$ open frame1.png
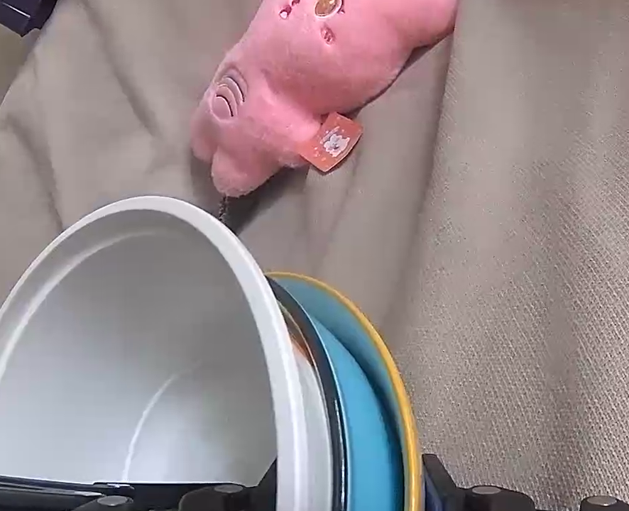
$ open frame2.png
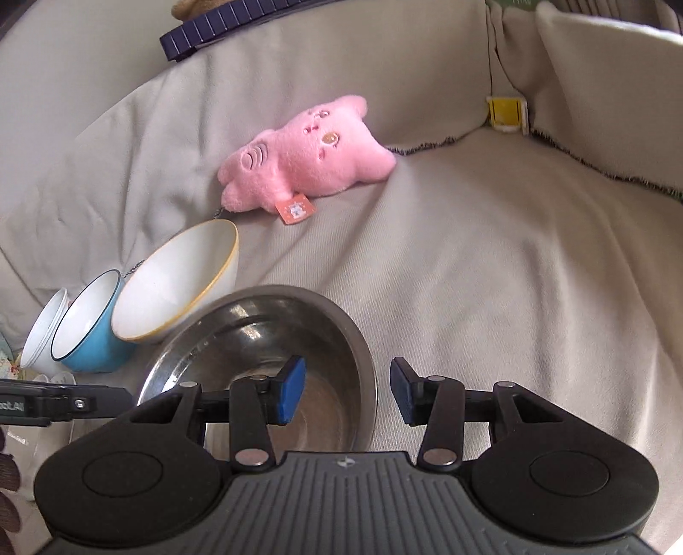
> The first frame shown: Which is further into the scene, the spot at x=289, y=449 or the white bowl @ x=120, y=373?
The white bowl @ x=120, y=373 is the more distant one.
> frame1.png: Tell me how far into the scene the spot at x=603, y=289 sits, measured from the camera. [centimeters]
It's about 14.7 cm away.
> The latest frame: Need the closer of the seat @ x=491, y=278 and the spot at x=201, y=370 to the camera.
The spot at x=201, y=370 is closer.
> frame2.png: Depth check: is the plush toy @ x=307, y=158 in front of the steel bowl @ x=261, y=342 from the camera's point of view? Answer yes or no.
no
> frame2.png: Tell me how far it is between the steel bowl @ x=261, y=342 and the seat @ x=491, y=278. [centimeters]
Around 17.7 cm, point to point.
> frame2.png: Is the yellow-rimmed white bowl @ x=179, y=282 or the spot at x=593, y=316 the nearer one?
The spot at x=593, y=316 is closer to the camera.
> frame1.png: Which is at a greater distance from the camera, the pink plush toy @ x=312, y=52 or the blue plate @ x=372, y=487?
The more distant is the pink plush toy.
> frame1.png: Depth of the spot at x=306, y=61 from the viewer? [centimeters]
36.0 cm from the camera.
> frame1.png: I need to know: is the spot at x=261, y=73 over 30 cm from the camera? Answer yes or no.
yes
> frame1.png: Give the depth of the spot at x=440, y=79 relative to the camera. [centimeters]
It's roughly 30.4 cm from the lens.
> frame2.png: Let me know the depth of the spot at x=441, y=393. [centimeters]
The depth is 8.6 cm.
